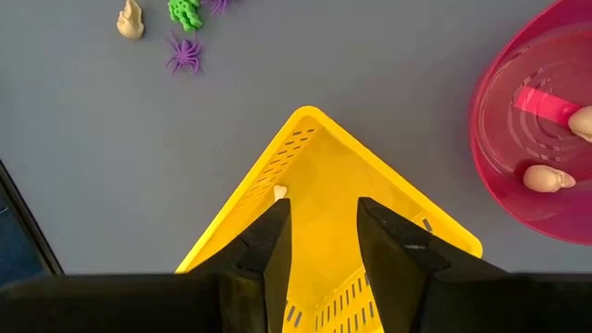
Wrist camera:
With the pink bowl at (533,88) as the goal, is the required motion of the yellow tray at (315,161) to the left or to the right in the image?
right

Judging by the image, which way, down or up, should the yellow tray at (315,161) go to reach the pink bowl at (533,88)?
up

